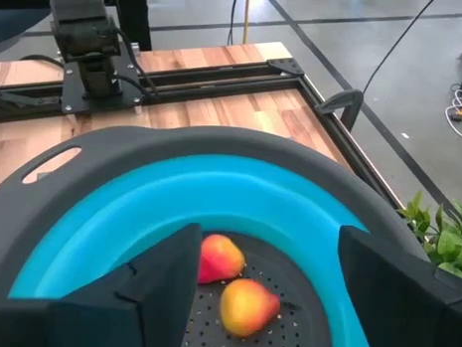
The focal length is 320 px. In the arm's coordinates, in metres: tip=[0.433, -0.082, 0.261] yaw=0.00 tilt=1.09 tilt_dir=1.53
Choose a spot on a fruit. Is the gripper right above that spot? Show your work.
Fruit: at (249, 304)
Spot straight below the gripper: (251, 321)
Offset right in the image ≈ -0.001 m
Offset up in the image ≈ 0.008 m
Image right, in the arm's axes = (cos(yaw), sin(yaw)) = (cos(0.00), sin(0.00)) = (1.000, 0.000)
Image up, in the arm's axes = (-sin(yaw), cos(yaw)) = (0.000, 1.000)
Move = offset right * image right + offset up * image up = -0.001 * (1.000, 0.000) + 0.008 * (0.000, 1.000) = (-0.001, 0.008) m
Goal = tip + move = (0.433, -0.082) + (-0.001, 0.008) = (0.432, -0.074) m
Distance to move = sqrt((-0.001)^2 + 0.008^2) = 0.008 m
Lined up (within 0.02 m)? 0.008 < 0.02, so yes
